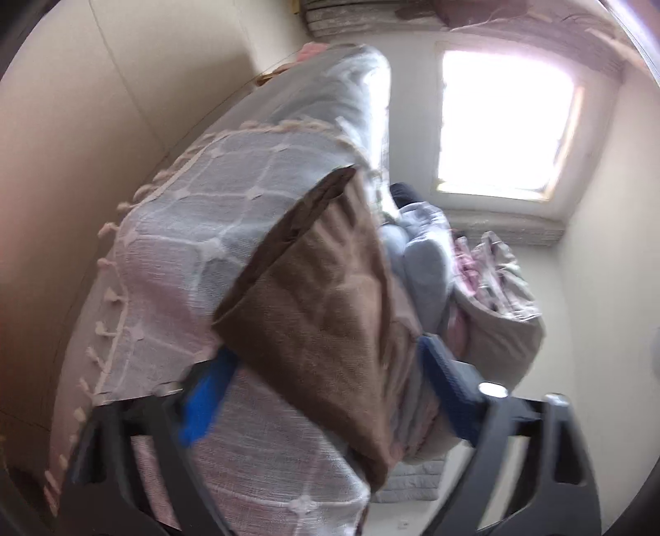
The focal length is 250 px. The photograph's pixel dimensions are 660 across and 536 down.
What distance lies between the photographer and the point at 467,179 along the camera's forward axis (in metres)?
1.87

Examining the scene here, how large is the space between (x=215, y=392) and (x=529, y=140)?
7.554 feet

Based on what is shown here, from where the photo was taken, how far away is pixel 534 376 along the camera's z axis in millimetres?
1604

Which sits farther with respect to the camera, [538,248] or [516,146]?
[538,248]

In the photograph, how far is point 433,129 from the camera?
156.1 centimetres

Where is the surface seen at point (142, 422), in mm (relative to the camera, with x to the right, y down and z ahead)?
(-49, 40, 43)

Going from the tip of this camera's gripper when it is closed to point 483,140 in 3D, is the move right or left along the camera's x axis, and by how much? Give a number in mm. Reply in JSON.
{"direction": "right", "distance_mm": 1198}

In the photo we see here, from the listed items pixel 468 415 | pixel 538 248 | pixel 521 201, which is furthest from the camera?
pixel 538 248

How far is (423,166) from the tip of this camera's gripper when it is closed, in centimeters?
208.8

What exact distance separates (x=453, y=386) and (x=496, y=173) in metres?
2.33

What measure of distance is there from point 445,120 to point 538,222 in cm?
160.9

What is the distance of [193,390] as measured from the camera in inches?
2.40

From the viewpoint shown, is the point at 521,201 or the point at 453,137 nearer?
the point at 453,137

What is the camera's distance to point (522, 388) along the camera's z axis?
1603mm

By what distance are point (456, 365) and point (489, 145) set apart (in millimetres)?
2143

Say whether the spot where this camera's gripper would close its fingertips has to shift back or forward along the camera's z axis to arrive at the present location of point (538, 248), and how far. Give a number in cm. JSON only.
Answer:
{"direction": "forward", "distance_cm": 215.5}

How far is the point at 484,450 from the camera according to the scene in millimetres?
40

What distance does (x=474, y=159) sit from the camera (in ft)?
5.51

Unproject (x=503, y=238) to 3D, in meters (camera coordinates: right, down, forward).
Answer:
(1.932, -0.340, 2.310)

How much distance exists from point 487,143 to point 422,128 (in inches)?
21.86

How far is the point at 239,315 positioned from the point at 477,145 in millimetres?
2142

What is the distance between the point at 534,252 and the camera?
229.3 cm

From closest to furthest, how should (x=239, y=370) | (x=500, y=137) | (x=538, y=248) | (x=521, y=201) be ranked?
(x=239, y=370), (x=500, y=137), (x=521, y=201), (x=538, y=248)

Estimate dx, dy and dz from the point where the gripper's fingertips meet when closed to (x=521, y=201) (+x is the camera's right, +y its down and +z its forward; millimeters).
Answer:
(1869, -689, 1747)

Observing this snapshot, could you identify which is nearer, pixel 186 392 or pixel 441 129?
pixel 186 392

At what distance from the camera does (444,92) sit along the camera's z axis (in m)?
1.29

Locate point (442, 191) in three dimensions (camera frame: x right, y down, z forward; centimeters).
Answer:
(101.9, -69.3, 203.9)
